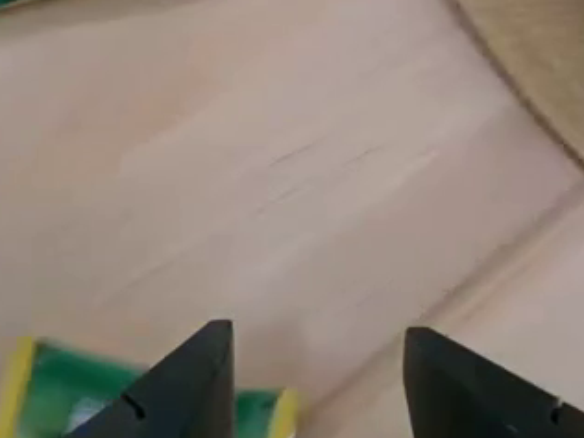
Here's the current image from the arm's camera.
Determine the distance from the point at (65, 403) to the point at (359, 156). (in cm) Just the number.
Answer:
10.1
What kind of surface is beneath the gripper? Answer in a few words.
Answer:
A pale, wood-look surface
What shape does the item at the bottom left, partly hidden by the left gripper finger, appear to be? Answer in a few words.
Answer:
Roughly rectangular
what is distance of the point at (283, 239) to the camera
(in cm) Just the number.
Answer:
16.1
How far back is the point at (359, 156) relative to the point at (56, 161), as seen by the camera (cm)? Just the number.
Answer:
2.3
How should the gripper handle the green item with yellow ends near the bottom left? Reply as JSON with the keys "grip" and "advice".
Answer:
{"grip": "gentle", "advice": "Line the fingers up with its sides and close slowly, so it isn't crushed."}
